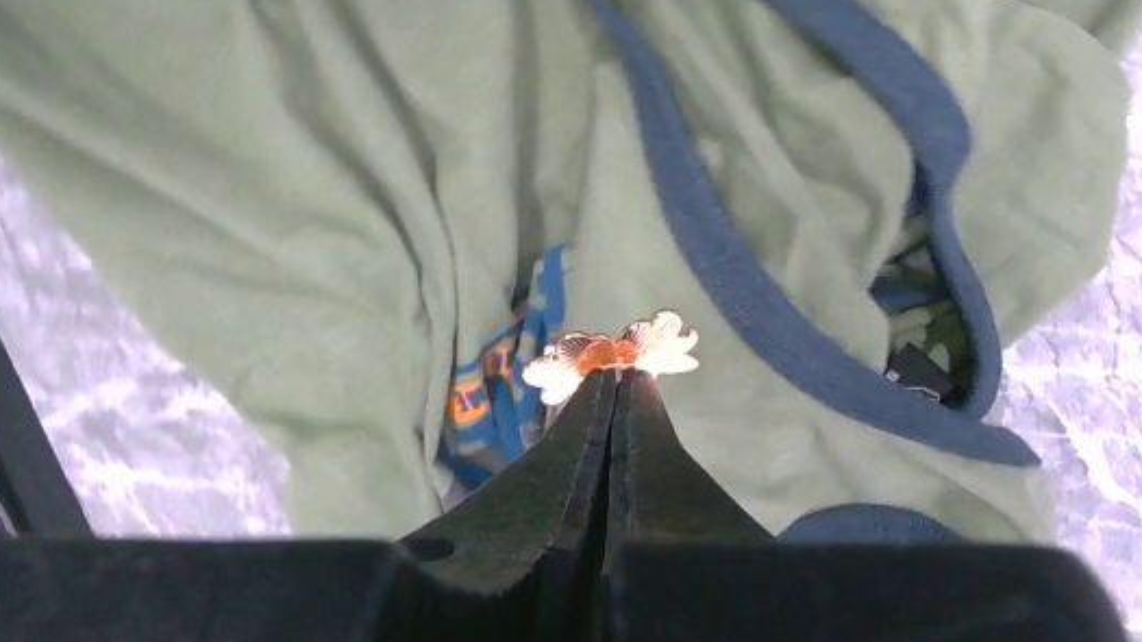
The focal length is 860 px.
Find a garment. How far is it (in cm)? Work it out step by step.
Pixel: (342, 46)
Edges: (5, 152), (1123, 152)
Size in pixels = 1123 - 5 = 1118 px
Actual size ≈ 31.9 cm
Distance from the camera = focal length * actual size / size in pixels = 860 * 31.9 / 1118 = 24.5 cm
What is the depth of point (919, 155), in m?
0.225
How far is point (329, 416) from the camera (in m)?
0.277
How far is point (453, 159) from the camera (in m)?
0.242
